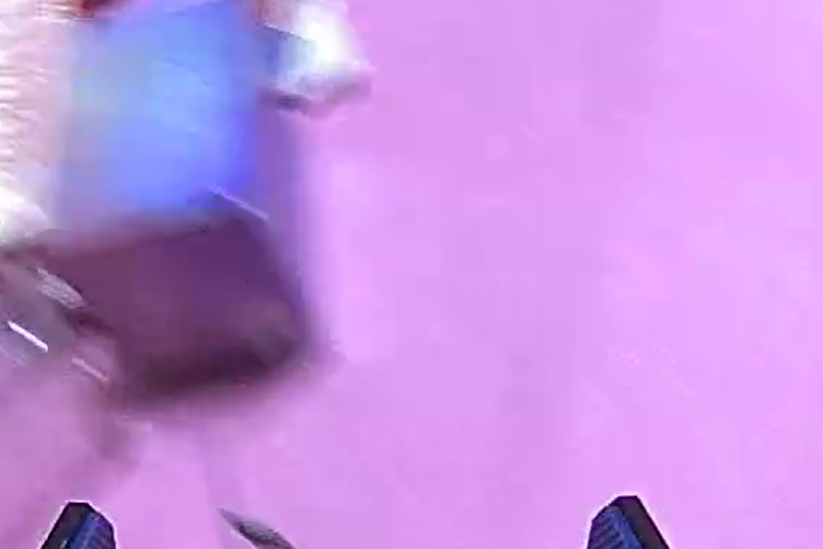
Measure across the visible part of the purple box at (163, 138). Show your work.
True span ≈ 12.1 cm
Endpoints: (158, 4), (175, 387)
Span in pixels = √((175 − 158)² + (387 − 4)²) = 383 px
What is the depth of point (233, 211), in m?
0.210
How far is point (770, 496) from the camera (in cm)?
21.9
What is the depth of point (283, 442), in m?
0.264
